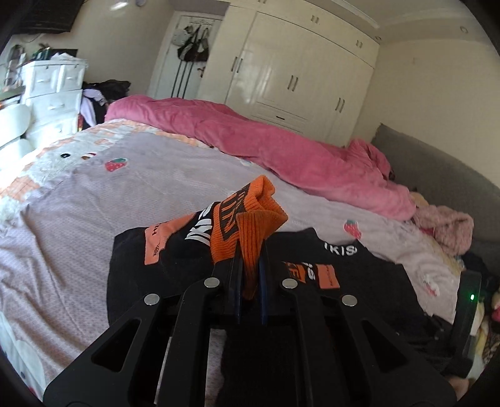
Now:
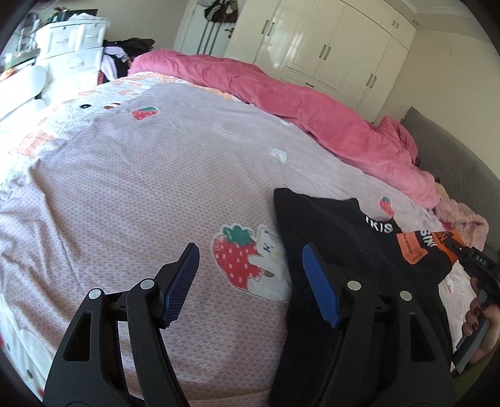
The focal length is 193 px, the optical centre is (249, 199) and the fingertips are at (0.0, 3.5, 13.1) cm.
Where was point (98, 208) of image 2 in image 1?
[78, 250]
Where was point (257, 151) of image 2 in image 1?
[214, 195]
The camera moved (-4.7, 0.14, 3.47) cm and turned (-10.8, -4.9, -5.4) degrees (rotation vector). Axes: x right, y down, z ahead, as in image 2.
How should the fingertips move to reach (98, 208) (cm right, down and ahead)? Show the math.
Same point in image 1: (78, 250)
Lens distortion: too large to triangulate
Depth by eye: about 15.1 cm
Right of the camera: about -15.3 cm
Down from the camera: about 0.9 cm
From the fingertips = (right, down, depth) - fingertips = (-15.3, 0.9, 15.1) - (0.0, 3.5, 13.1) = (-15.3, -2.6, 2.0) cm
Between the fingers? no
